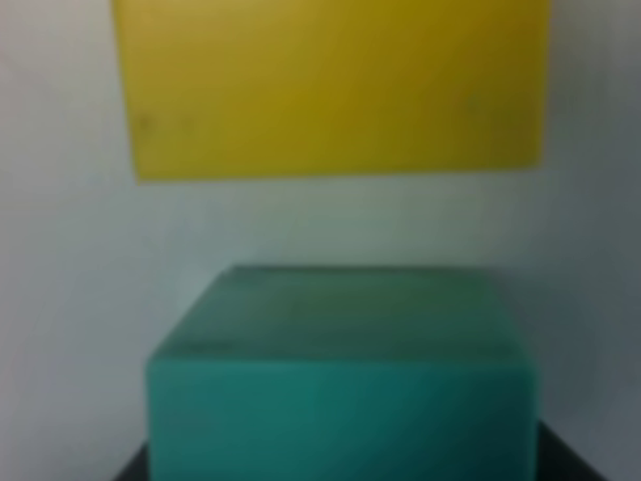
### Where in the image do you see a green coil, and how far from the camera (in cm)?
I don't see any green coil in this image.

